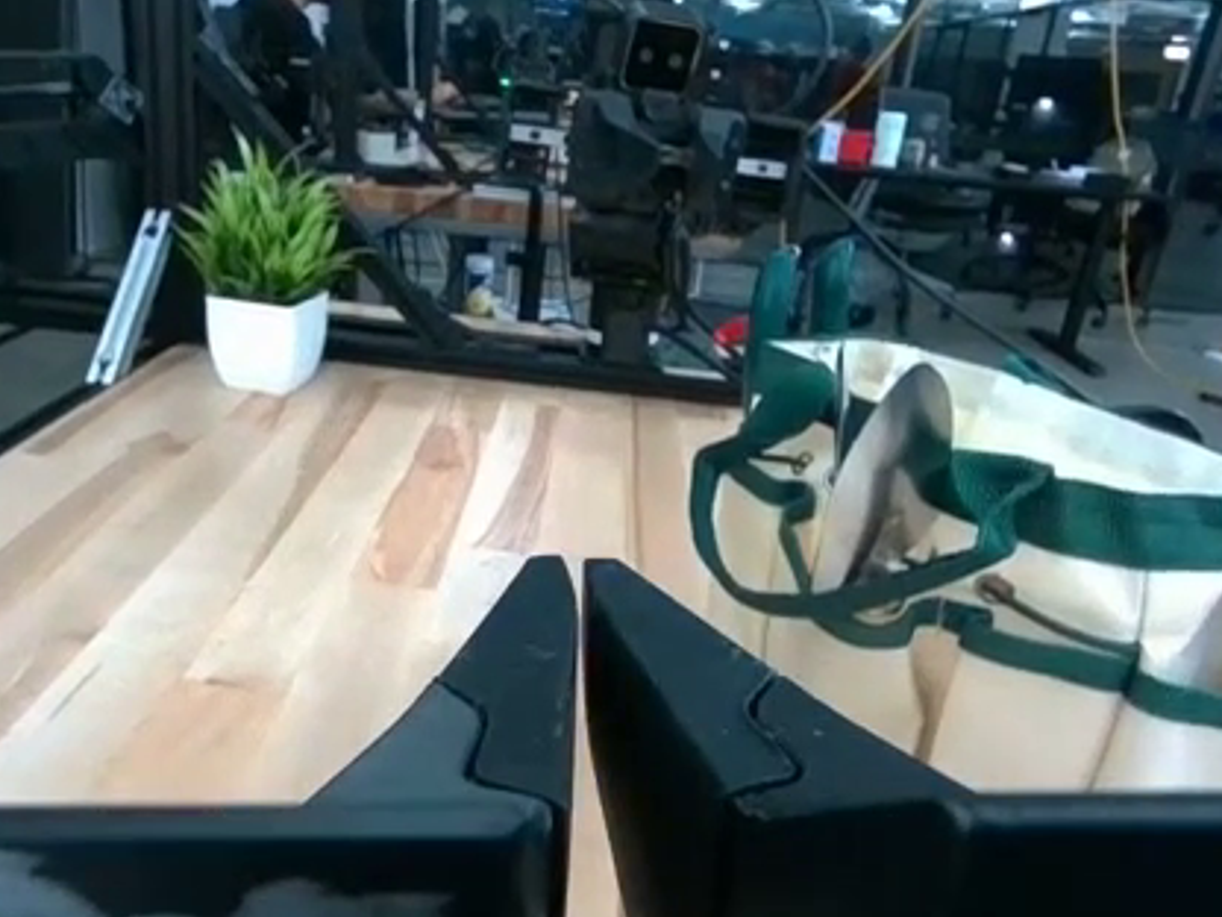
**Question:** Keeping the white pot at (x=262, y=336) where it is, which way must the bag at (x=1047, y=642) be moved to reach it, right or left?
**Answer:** Left

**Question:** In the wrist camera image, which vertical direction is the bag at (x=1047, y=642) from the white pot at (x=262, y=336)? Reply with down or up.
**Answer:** Down

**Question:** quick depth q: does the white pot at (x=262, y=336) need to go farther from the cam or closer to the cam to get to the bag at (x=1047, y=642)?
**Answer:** Closer

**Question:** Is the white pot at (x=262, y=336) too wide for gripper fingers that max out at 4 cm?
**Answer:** Yep

